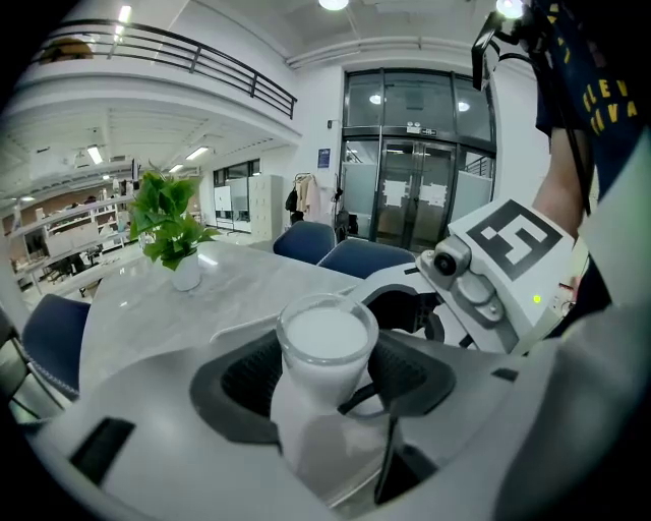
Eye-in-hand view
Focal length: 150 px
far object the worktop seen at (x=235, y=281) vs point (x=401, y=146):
point (x=401, y=146)
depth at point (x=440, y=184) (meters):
2.67
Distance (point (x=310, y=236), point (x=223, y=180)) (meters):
6.52
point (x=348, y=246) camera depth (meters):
0.59
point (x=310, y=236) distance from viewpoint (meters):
0.90
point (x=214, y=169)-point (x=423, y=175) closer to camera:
point (x=423, y=175)
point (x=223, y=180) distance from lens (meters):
5.11
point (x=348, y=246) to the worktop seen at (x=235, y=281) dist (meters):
0.41
